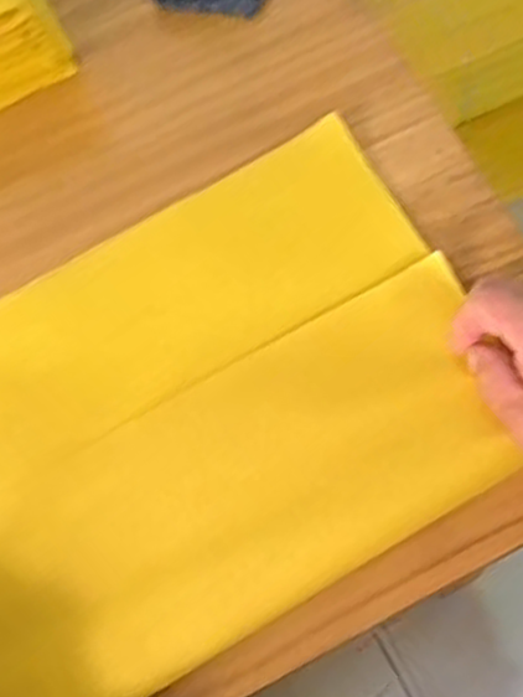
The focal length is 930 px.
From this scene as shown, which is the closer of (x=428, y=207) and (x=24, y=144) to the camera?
(x=428, y=207)

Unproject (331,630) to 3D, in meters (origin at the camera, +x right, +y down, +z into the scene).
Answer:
(0.032, 0.127, 0.412)

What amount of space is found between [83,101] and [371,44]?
6.36 inches

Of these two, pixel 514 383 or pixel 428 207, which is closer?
pixel 514 383

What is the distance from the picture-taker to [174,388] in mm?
442

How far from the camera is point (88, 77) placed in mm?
533

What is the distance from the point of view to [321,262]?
0.454 metres

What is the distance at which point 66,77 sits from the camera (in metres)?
0.528

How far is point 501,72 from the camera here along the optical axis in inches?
30.15

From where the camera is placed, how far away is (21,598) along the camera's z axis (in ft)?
1.342

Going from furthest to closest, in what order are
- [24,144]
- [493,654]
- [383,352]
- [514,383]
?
[493,654] > [24,144] > [383,352] > [514,383]

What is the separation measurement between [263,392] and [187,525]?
0.070 metres

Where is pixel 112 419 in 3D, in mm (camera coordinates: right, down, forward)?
(-68, 34, 438)

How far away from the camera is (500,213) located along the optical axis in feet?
1.504

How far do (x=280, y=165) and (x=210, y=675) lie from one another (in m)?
0.248

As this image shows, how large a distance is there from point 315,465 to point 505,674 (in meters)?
0.481

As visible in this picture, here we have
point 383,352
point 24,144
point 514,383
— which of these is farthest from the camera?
point 24,144

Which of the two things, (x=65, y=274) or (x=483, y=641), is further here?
(x=483, y=641)

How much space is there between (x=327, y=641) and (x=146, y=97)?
307mm

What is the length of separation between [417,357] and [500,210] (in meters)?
0.093

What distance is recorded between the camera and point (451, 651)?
810 millimetres

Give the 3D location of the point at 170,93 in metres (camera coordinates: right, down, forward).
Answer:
(-0.049, -0.140, 0.524)

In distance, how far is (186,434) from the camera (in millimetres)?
433
